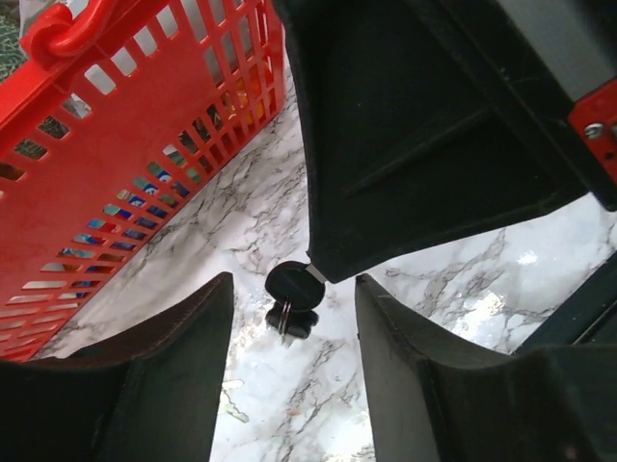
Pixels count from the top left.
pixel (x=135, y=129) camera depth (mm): 236
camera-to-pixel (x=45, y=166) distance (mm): 201
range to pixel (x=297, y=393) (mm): 342
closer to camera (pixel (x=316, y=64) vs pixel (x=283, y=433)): pixel (x=316, y=64)
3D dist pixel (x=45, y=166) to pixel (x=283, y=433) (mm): 280
